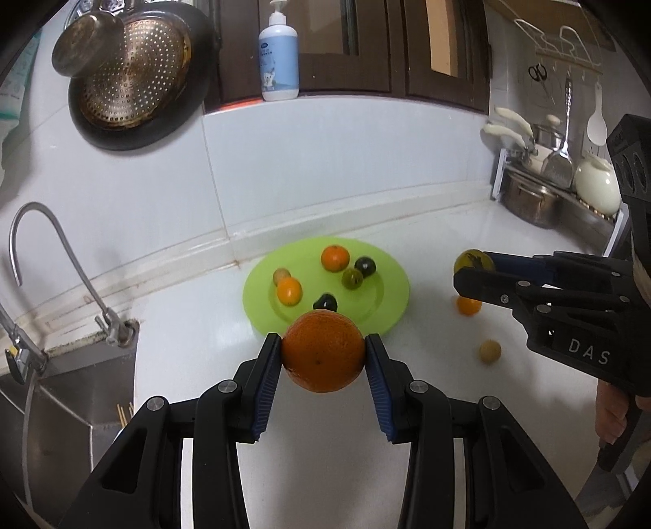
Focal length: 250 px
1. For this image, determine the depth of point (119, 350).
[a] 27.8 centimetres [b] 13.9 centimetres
a
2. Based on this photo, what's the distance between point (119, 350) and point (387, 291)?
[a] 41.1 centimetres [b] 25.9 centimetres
a
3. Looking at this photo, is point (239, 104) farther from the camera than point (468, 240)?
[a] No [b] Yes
a
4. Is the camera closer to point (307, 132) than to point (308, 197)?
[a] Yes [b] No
a
